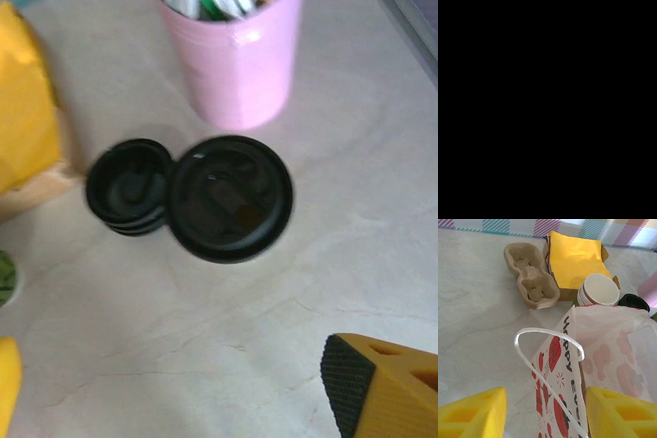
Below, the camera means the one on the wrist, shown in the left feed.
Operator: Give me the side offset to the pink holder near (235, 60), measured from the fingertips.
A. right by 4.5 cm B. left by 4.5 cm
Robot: A
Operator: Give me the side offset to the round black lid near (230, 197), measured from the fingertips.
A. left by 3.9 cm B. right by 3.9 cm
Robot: B
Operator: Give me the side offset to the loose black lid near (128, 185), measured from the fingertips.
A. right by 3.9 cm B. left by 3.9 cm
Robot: B
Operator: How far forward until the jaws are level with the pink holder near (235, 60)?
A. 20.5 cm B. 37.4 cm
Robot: A
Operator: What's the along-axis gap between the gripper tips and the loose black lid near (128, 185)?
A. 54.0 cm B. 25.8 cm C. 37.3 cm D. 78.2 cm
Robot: B
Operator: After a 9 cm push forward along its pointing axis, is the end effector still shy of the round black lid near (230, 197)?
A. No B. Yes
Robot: B
